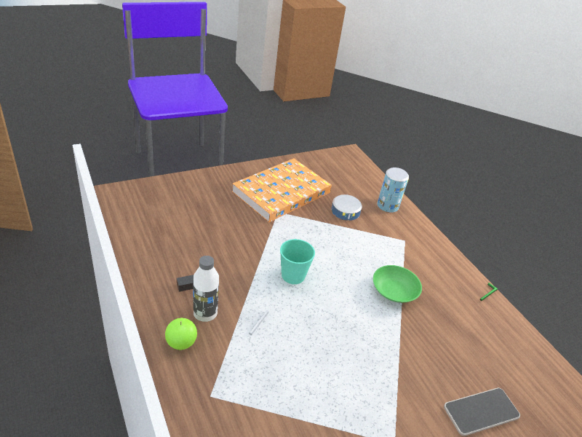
What is the distance between point 58,307 and the cup @ 298,255, measured point to point (m)? Answer: I get 1.3 metres.
Between the can @ 346,207 and point 58,307, which is further from where the shot was taken? Answer: It's point 58,307.
How much distance separates the camera from point 191,276 (m)? Answer: 1.2 metres.
What distance is the cup @ 298,255 from the camera at (m)? Answer: The camera is 1.3 metres from the cup @ 298,255.
Range to the bowl @ 397,283 (m)? Answer: About 1.3 metres from the camera.
In this picture, how far from the camera is point 573,301 (m)? Answer: Looks like 2.5 metres.
